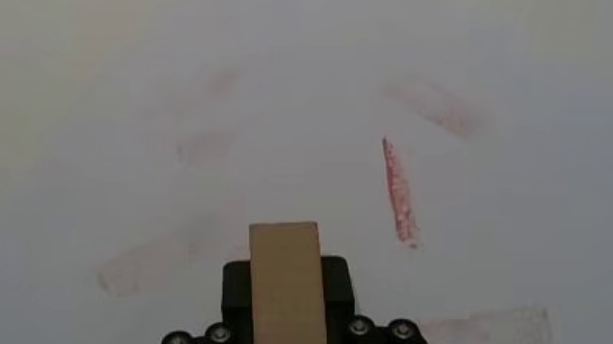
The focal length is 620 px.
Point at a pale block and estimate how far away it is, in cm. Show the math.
Location: (287, 312)
Edge pixels: (253, 314), (324, 310)
Size in pixels = √((324 − 253)² + (314 − 310)²) = 71 px
True size ≈ 1.7 cm
Depth = focal length × true size / size in pixels = 620 × 1.7 / 71 = 14.8 cm
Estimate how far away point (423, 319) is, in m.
0.182
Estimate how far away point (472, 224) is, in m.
0.193
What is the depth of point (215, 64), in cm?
23.3
